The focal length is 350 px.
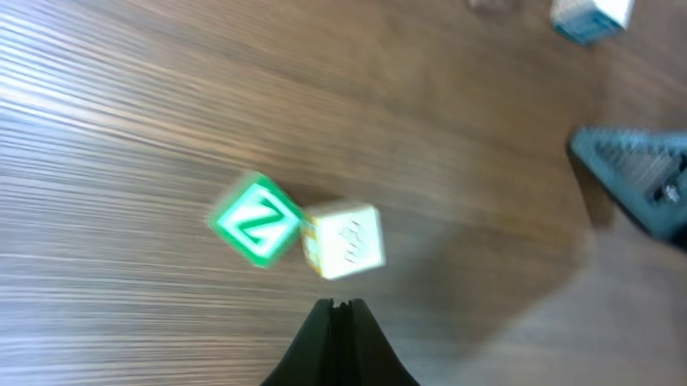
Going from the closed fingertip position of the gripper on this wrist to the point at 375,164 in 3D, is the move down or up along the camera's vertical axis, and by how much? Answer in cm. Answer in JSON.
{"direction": "up", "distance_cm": 5.0}

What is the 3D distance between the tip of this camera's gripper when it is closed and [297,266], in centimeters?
9.3

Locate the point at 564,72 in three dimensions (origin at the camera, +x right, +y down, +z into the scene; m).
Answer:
(0.152, -0.084, 0.238)

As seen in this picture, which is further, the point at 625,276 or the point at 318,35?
the point at 625,276

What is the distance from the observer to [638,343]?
11.79 inches

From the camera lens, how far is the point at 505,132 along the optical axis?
225mm

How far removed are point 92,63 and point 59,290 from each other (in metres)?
0.098

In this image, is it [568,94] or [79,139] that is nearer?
[79,139]

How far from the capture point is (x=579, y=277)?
0.264 metres

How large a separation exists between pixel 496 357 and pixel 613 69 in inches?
8.96

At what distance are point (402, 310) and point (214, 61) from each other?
0.170 metres

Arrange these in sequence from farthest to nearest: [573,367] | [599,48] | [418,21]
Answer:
[573,367]
[599,48]
[418,21]

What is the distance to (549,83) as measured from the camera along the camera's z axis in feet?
0.769

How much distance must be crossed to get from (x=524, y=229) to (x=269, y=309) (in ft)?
0.579

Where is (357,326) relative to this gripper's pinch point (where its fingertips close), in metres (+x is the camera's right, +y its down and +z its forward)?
(0.004, -0.005, -0.021)

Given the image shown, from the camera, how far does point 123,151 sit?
15.2 cm

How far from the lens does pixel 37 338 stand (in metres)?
0.147

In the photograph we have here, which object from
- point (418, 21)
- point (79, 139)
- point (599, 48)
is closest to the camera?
point (79, 139)

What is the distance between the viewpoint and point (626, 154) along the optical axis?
0.221m

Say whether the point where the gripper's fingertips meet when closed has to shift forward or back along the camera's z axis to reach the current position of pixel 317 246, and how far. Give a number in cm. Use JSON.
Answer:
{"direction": "forward", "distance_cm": 6.3}

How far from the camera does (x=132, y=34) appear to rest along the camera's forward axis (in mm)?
149

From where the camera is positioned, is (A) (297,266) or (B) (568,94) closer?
(A) (297,266)

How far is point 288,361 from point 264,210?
0.297 ft

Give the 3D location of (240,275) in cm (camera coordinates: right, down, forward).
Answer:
(-5.2, 4.1, 17.5)

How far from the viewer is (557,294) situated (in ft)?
0.844

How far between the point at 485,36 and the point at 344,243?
0.515 feet

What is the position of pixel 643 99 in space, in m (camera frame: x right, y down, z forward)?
(0.235, -0.075, 0.271)
